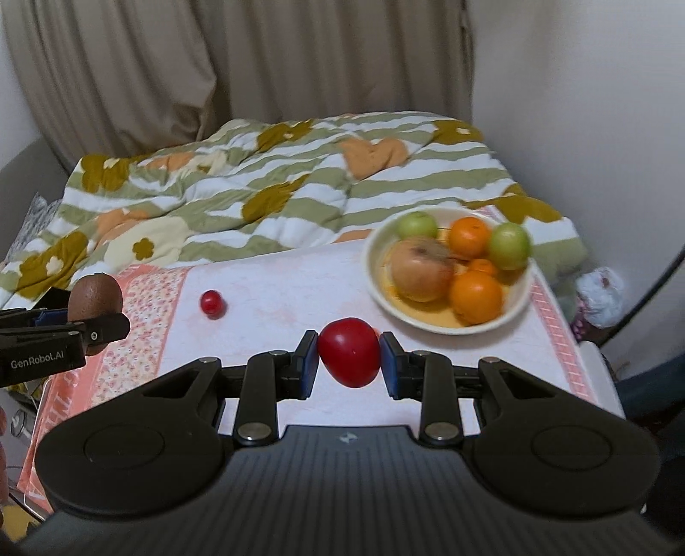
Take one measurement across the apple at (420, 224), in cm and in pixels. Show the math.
Physical span ≈ 4.9 cm
Edge pixels: (396, 226), (437, 223)
Apparent span = √((437 − 396)² + (226 − 223)²) = 41 px
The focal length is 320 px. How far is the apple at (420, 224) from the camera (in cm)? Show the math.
Depth = focal length × physical span / apparent span = 320 × 4.9 / 41 = 38.2 cm
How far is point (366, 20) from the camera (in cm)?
105.9
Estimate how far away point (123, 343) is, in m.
0.347
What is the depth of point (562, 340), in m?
0.282
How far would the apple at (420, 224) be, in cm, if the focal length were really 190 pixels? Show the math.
Depth = focal length × physical span / apparent span = 190 × 4.9 / 41 = 22.7 cm
